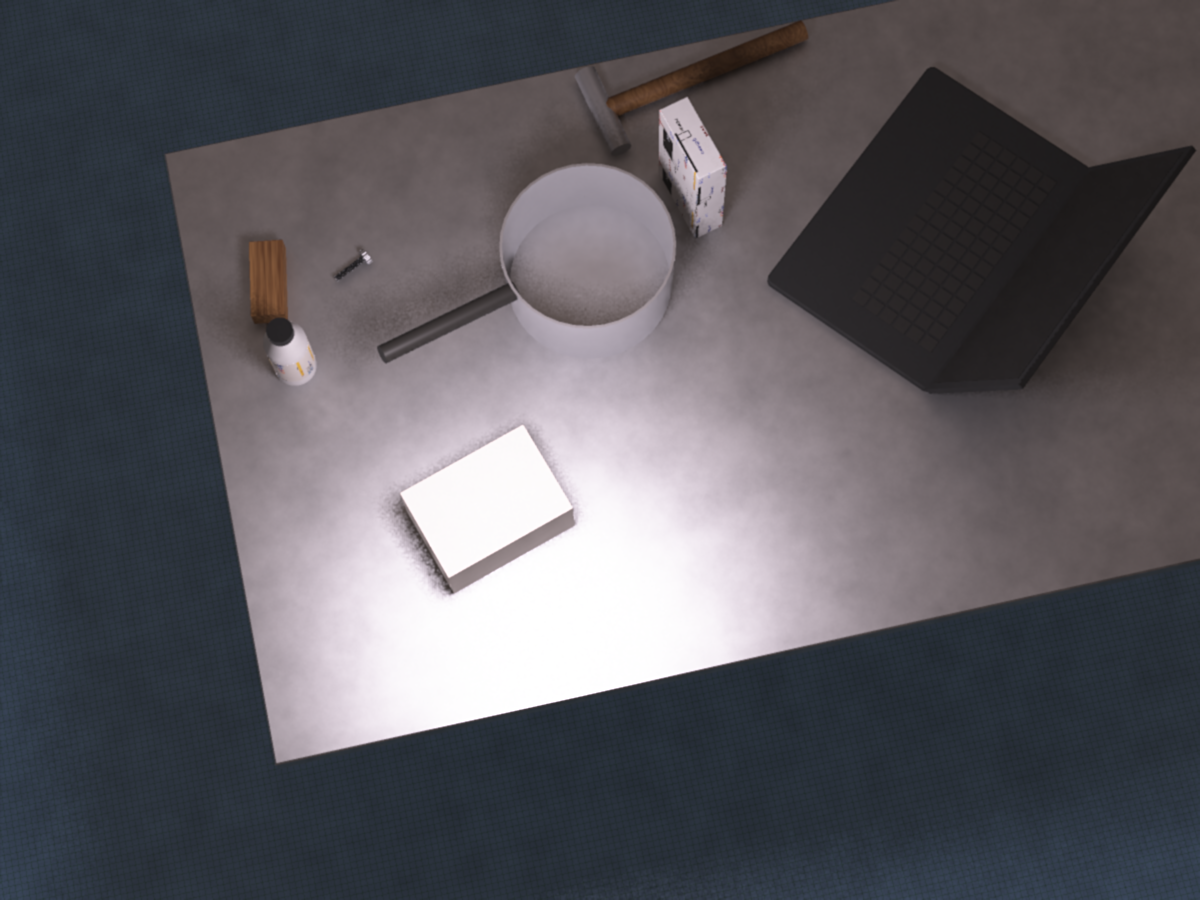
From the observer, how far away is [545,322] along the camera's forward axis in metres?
2.64

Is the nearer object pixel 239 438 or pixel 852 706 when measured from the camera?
pixel 239 438

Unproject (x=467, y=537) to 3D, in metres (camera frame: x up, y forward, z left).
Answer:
(-0.097, 2.590, 0.147)

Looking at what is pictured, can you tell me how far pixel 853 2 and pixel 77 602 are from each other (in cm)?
153.2

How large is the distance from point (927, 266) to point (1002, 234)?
0.10m

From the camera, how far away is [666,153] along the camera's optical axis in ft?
8.85

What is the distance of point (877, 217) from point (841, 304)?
118 mm

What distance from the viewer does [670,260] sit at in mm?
2716

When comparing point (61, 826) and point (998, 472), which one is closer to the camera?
point (998, 472)

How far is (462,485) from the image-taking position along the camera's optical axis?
260.7 cm

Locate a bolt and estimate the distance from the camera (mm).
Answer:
(354,264), 2756 mm

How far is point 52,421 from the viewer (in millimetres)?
3564

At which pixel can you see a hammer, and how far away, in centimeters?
[675, 81], 280.1 centimeters

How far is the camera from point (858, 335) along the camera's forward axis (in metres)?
2.72

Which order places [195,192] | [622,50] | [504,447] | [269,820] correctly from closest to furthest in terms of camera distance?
[504,447] → [195,192] → [269,820] → [622,50]

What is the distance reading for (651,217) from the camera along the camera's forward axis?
2731 mm

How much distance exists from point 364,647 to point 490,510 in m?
0.22

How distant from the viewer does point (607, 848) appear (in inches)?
132.58

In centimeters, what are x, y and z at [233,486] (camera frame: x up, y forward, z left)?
(-4.2, 269.6, 42.2)
